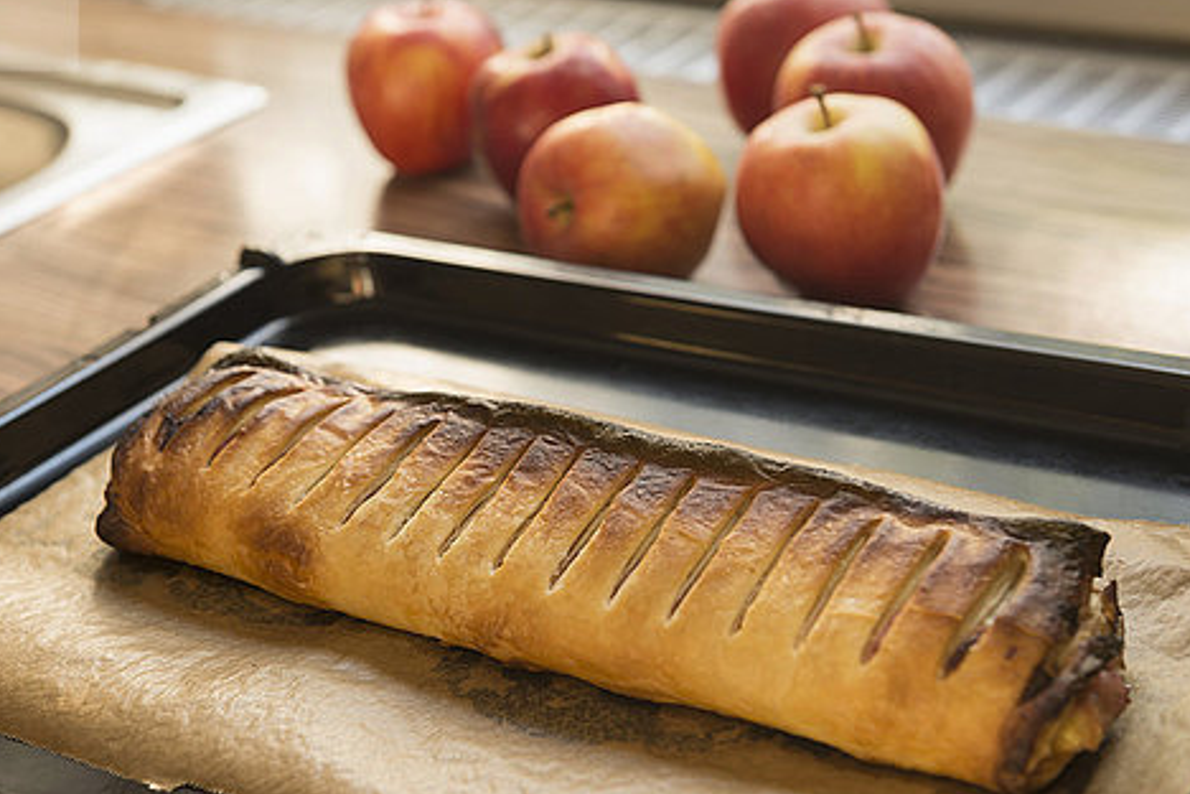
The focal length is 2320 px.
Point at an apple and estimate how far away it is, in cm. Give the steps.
Location: (842, 197)
Endpoints: (776, 113), (914, 286)
Size in the image = √((914 − 776)² + (286 − 113)²) = 221 px
True size ≈ 8.1 cm
Depth = focal length × true size / size in the image = 2320 × 8.1 / 221 = 85.0 cm
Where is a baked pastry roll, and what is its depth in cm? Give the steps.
Location: (639, 566)
Endpoints: (120, 444), (1120, 680)
Size in the image = √((1120 − 120)² + (680 − 444)²) = 1027 px
True size ≈ 29.9 cm
Depth = focal length × true size / size in the image = 2320 × 29.9 / 1027 = 67.5 cm
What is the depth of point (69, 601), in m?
0.72
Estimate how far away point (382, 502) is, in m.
0.71
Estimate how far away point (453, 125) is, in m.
1.01
